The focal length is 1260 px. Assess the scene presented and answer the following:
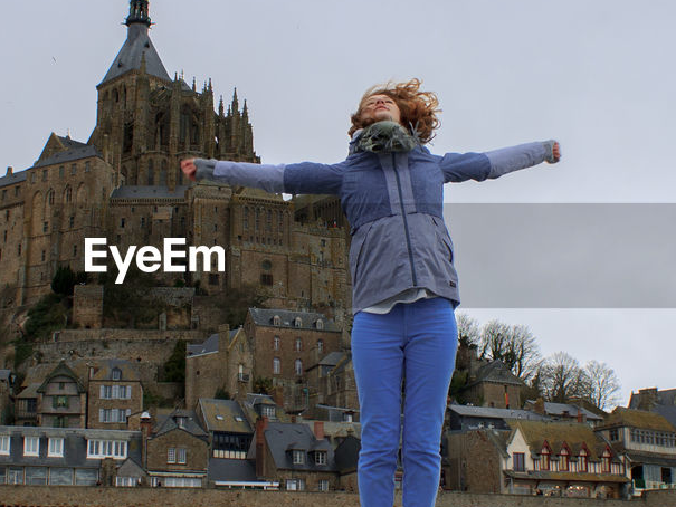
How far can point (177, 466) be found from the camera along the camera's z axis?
6405 cm

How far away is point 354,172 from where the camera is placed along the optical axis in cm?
816

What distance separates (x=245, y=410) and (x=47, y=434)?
53.8 feet

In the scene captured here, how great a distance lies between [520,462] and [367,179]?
59277 millimetres

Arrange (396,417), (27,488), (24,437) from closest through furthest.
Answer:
(396,417) < (27,488) < (24,437)

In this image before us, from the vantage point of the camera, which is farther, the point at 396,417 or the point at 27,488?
the point at 27,488

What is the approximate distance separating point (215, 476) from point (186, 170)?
5758cm

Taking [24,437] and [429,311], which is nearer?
[429,311]

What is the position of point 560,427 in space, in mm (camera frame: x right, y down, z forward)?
(11997, 9408, 68806)

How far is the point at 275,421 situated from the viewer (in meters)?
71.3

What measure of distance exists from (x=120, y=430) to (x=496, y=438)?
20759 mm

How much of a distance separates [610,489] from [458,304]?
61.8 metres

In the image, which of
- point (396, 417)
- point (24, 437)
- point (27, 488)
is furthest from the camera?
point (24, 437)

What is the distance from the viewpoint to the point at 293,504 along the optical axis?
53.5 m

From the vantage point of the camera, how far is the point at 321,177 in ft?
27.0

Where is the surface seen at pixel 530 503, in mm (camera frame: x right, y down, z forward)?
(8757, 11421, 58033)

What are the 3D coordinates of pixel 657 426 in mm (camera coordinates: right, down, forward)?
(17679, 9580, 70829)

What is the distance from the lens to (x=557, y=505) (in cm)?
5874

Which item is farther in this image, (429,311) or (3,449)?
(3,449)

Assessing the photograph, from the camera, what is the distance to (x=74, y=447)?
62.0 meters

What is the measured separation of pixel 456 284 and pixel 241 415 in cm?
6751

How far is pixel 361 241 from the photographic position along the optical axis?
26.3ft

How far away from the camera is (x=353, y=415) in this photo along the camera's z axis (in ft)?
262
